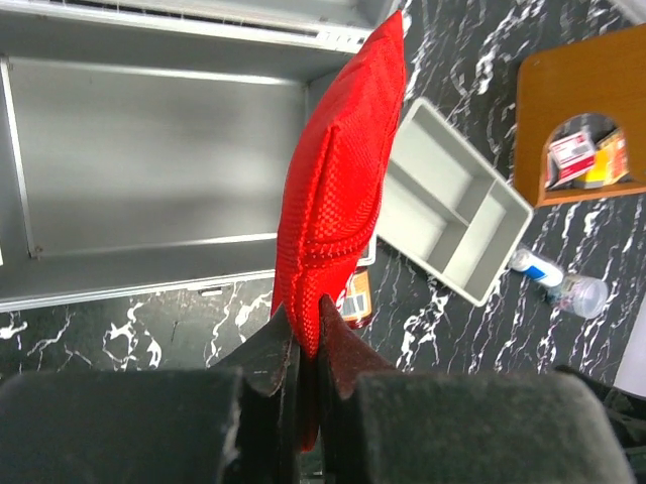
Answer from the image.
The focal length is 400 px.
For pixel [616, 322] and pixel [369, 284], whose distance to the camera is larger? Pixel [616, 322]
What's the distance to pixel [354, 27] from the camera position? 26.5 cm
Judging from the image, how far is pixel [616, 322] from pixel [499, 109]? 48.5 cm
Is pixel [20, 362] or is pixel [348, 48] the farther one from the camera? Pixel [20, 362]
